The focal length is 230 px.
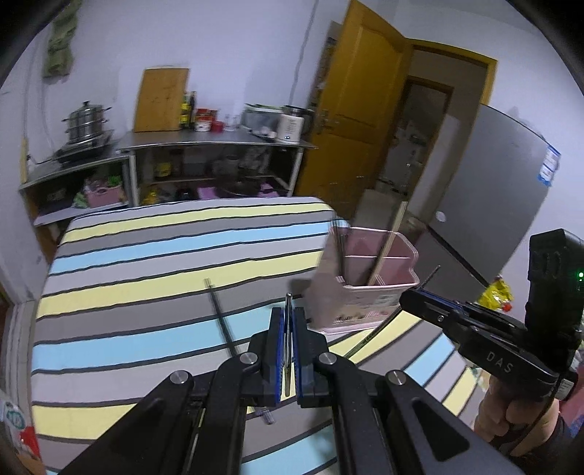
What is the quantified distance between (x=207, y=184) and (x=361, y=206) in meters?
1.89

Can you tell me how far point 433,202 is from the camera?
243.8cm

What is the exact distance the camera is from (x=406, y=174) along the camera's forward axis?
11.602 ft

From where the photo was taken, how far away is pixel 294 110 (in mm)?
1127

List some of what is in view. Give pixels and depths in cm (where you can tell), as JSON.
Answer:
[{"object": "pink utensil holder", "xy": [365, 292], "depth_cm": 28.7}, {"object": "thin metal chopstick", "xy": [288, 341]}, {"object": "striped tablecloth", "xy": [145, 292], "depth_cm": 31.1}, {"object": "dark chopstick", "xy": [222, 322], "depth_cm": 31.3}]

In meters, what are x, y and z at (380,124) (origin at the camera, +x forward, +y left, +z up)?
(1.579, -0.783, 1.131)

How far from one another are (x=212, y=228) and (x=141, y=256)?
0.561ft

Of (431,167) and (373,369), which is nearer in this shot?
(373,369)

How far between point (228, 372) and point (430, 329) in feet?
1.51

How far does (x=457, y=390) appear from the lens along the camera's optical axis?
0.27m

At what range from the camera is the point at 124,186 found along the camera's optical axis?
904mm

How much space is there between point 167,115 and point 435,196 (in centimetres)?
298.1

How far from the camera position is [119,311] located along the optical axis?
268 millimetres

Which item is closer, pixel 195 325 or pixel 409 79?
pixel 195 325

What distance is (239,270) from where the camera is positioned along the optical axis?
400 mm

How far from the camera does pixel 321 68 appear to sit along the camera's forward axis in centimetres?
133.1

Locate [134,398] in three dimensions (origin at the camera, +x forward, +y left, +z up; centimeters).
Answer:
(18.6, 19.3, -17.8)

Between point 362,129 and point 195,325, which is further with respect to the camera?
point 362,129
